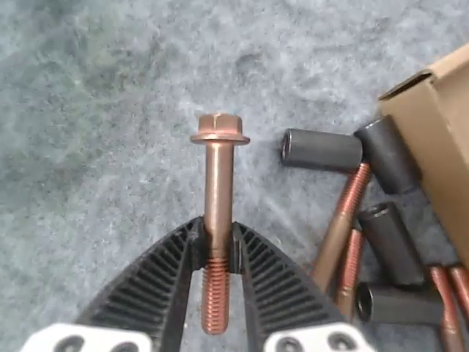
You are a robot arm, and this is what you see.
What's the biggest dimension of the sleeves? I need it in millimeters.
40 millimetres.
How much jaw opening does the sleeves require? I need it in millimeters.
19 millimetres.
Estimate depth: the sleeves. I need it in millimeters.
163 millimetres.
